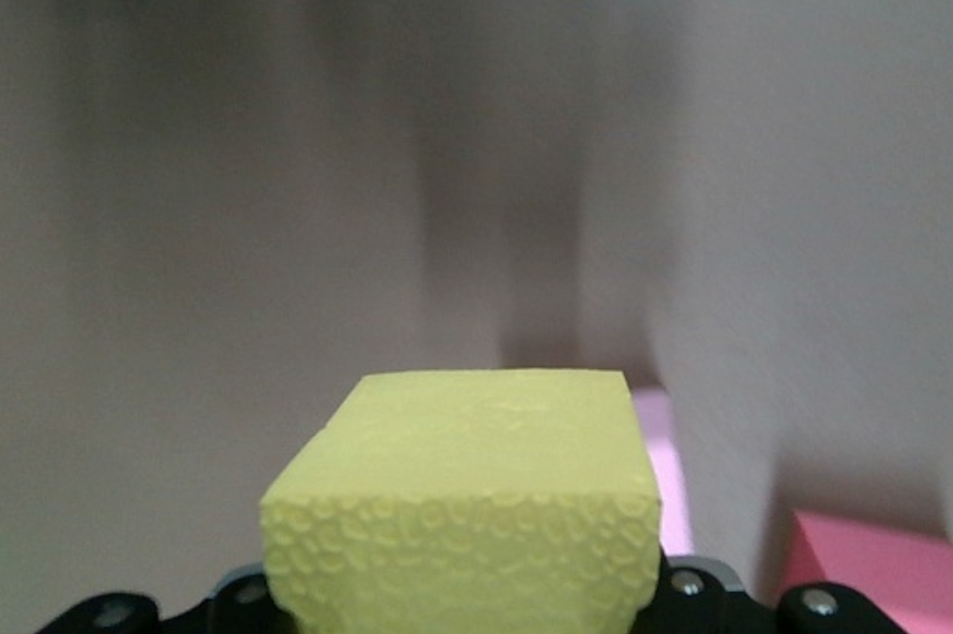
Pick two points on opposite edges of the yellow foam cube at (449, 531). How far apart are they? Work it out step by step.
True span ≈ 5.8 cm
Opposite edges: (263, 531), (657, 531)
Span in pixels = 657 − 263 = 394 px
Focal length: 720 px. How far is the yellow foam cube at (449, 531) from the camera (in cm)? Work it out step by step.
Depth = focal length × true span / span in pixels = 720 × 5.8 / 394 = 10.6 cm
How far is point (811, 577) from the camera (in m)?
0.250
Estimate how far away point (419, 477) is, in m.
0.107
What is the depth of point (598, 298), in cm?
28.4
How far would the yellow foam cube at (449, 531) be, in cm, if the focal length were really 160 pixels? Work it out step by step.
Depth = focal length × true span / span in pixels = 160 × 5.8 / 394 = 2.4 cm
